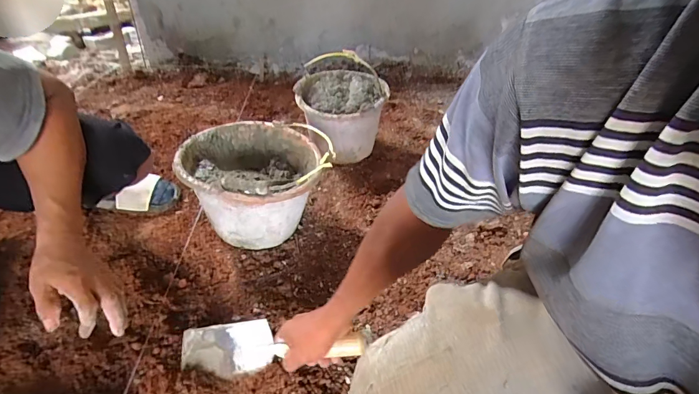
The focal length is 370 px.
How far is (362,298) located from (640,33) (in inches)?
16.40

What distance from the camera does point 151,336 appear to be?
0.630 m

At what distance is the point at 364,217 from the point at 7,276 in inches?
28.30

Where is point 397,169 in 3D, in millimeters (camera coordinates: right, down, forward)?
(137, -78, 1058)

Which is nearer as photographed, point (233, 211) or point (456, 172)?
point (456, 172)

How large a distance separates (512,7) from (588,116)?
1.538m

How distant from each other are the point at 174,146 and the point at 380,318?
0.822 meters

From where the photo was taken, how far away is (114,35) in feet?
5.482

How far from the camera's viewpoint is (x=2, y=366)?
0.573 m

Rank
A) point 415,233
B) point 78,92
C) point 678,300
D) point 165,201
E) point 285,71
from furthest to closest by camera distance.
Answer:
point 285,71
point 78,92
point 165,201
point 415,233
point 678,300

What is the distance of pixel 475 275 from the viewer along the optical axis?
753 millimetres

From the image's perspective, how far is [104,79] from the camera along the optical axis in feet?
4.696

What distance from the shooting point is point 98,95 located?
53.08 inches

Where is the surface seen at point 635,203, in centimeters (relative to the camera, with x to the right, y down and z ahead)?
(14.6, 0.3, 18.8)

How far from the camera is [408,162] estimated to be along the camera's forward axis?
1.105 meters

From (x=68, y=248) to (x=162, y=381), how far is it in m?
0.245

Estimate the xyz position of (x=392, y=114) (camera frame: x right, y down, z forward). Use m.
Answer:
(0.155, -0.296, 1.324)

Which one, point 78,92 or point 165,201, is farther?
point 78,92

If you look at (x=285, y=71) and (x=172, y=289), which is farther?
(x=285, y=71)

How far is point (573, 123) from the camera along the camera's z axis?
7.98 inches

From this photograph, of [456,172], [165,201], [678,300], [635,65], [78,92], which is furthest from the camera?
[78,92]

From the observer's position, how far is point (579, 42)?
187 mm

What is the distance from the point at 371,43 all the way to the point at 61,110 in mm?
1297
